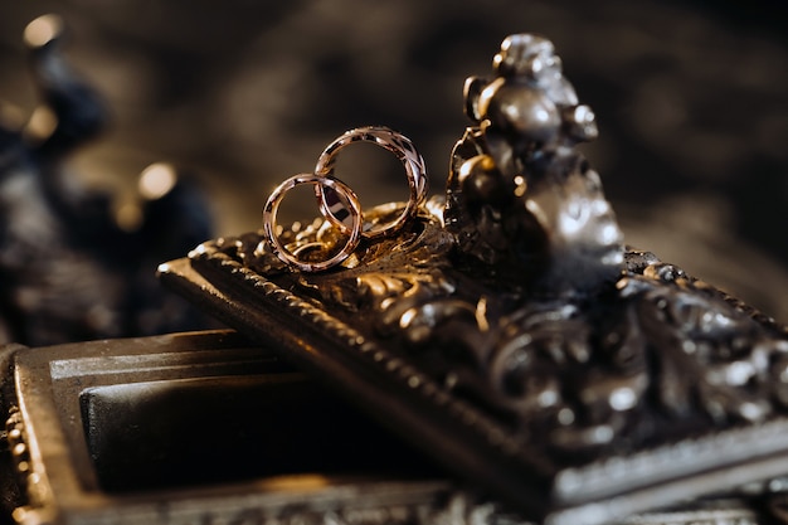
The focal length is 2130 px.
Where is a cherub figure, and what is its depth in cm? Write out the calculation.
Location: (530, 178)
Edges: (505, 39), (553, 293)
Apparent span = √((553 - 505)² + (293 - 39)²) = 258 px
Actual span ≈ 4.7 cm
Distance = focal length × actual span / apparent span = 2130 × 4.7 / 258 = 38.8 cm
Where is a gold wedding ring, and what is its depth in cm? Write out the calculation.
Location: (319, 183)
Edges: (263, 227), (360, 214)
Apparent span = √((360 - 263)² + (227 - 214)²) = 98 px
Actual span ≈ 1.9 cm
Distance = focal length × actual span / apparent span = 2130 × 1.9 / 98 = 41.3 cm
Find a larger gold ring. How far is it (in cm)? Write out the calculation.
Location: (390, 145)
Edges: (319, 200), (423, 159)
Apparent span = √((423 - 319)² + (200 - 159)²) = 112 px
Actual span ≈ 2.2 cm
Distance = focal length × actual span / apparent span = 2130 × 2.2 / 112 = 41.8 cm
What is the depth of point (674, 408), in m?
0.356
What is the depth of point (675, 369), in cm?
36.3
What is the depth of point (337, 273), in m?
0.404
